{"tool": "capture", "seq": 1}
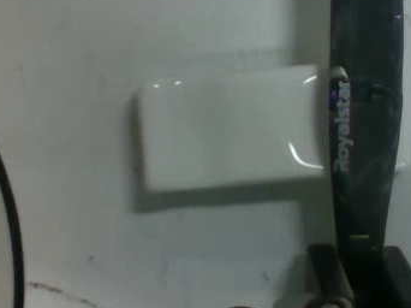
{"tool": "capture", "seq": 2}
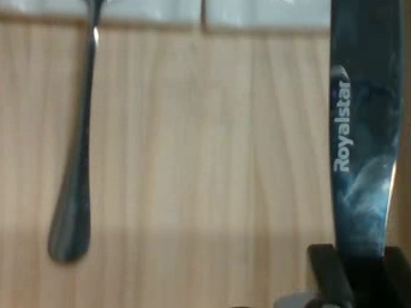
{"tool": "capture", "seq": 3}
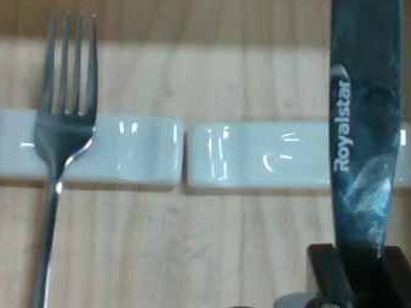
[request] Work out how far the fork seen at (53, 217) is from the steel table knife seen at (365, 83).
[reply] 212 millimeters
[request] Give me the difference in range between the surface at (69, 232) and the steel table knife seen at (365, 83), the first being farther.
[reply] 185 millimeters
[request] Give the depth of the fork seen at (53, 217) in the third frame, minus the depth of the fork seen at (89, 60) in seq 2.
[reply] -68 millimeters
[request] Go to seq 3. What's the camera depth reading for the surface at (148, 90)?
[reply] 374 millimeters
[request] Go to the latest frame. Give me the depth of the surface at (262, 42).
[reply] 383 millimeters
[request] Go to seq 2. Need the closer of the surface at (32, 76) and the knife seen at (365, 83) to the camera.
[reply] the knife seen at (365, 83)
